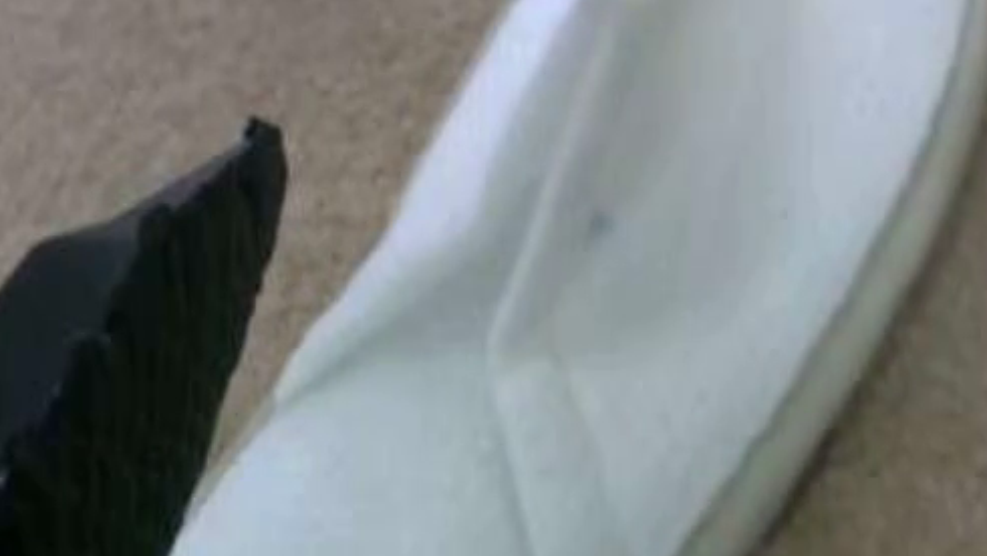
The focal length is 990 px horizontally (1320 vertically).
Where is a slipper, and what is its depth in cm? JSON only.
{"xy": [756, 113], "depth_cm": 17.2}
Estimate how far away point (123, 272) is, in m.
0.090
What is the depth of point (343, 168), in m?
0.246
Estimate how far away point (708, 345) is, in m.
0.156
